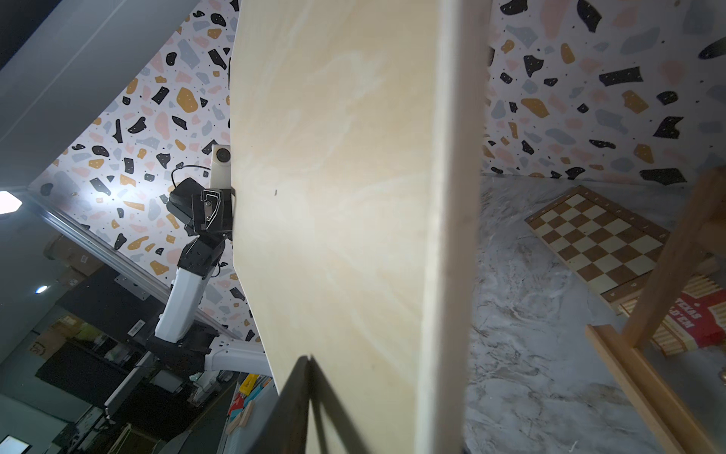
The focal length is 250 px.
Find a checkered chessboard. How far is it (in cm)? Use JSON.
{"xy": [606, 241], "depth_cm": 41.3}
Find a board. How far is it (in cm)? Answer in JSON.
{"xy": [356, 87], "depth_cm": 5.4}
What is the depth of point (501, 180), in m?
0.774
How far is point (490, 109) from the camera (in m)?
0.661
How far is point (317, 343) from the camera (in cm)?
9.2
